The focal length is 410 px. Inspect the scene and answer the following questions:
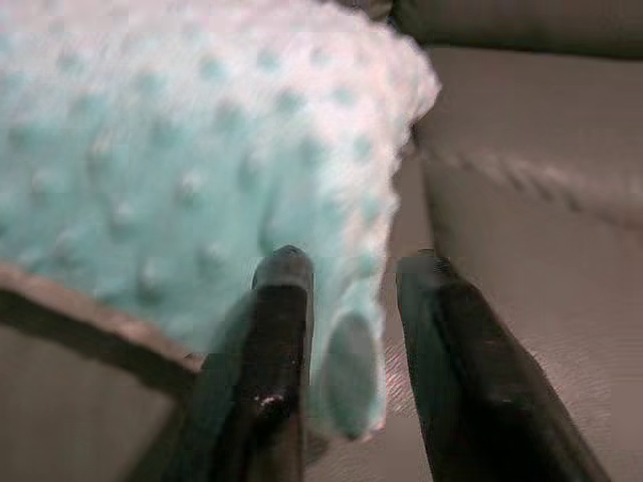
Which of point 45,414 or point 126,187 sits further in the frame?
point 45,414

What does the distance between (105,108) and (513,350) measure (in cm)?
13.6

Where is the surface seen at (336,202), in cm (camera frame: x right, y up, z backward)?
(0.5, 1.2, -12.4)

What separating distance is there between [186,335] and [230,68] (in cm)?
9.2

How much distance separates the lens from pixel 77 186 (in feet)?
0.43

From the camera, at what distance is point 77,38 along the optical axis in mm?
147

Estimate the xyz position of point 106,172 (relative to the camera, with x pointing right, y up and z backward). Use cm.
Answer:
(-6.8, 2.2, -13.0)

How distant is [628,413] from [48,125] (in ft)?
0.82

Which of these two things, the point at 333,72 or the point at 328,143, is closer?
the point at 328,143

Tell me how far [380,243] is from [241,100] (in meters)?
0.07

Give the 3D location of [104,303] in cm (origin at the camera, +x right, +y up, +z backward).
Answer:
(-7.3, -2.2, -13.9)

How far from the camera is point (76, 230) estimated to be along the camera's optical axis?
13.2 centimetres

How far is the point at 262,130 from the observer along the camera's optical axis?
0.13m

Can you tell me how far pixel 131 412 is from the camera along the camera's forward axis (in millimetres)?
161

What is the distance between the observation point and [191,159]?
0.12m

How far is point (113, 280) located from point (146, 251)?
17mm

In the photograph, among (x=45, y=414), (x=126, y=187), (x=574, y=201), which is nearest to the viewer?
(x=126, y=187)

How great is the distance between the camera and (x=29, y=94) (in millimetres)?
134

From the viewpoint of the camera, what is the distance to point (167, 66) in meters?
0.14

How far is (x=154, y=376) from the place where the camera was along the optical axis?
0.543ft

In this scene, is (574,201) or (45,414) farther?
(574,201)

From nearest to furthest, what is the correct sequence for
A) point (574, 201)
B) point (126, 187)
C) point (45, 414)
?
point (126, 187), point (45, 414), point (574, 201)

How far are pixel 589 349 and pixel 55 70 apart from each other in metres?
0.25
